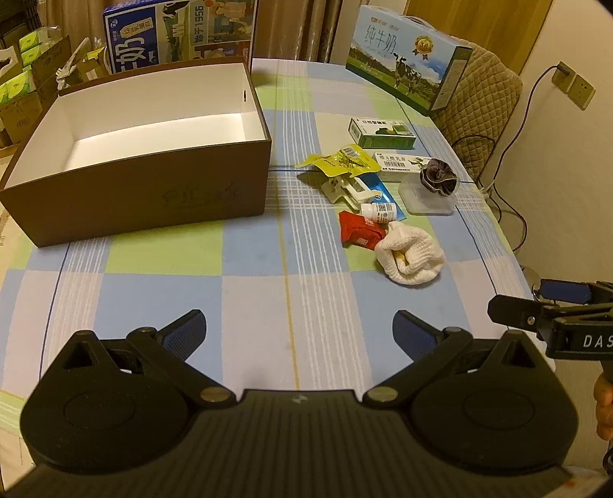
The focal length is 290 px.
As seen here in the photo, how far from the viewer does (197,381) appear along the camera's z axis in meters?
0.064

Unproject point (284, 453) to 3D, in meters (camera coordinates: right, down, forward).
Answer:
(-0.003, 0.039, 0.042)

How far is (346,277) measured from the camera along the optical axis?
0.330 metres

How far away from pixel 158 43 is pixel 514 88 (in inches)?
41.54

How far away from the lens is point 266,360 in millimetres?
263

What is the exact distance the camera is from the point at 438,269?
12.54 inches

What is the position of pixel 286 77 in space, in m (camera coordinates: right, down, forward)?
(-0.034, -0.396, 0.606)

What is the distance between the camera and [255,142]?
266 mm

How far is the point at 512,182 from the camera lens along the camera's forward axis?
802mm

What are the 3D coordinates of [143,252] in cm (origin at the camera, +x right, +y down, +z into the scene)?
(-18.9, 1.2, 30.9)

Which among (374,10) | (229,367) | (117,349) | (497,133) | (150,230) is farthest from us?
(497,133)

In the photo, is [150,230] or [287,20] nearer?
[150,230]

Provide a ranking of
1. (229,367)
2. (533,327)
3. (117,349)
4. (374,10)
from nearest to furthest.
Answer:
(117,349) < (533,327) < (229,367) < (374,10)

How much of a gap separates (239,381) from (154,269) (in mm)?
159

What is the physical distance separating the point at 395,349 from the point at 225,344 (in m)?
0.179

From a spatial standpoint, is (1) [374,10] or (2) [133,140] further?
(1) [374,10]

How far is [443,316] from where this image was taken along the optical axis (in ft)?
1.032

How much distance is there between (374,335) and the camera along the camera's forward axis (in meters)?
0.292

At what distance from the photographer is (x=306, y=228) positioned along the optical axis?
14.35 inches

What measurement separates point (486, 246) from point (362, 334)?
274 millimetres

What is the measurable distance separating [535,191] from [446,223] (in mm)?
643

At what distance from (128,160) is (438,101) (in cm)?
66.9

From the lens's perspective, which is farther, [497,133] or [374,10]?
[497,133]
